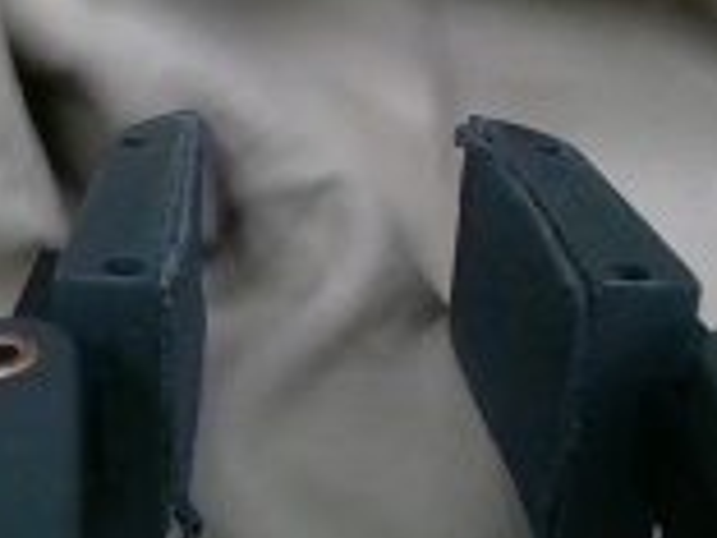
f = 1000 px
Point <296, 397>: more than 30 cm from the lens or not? nope
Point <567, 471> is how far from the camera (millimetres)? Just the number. 82
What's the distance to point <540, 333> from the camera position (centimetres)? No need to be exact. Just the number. 9
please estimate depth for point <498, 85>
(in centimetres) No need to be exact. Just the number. 14
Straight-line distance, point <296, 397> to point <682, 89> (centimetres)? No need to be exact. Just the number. 7
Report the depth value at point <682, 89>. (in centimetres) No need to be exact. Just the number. 15
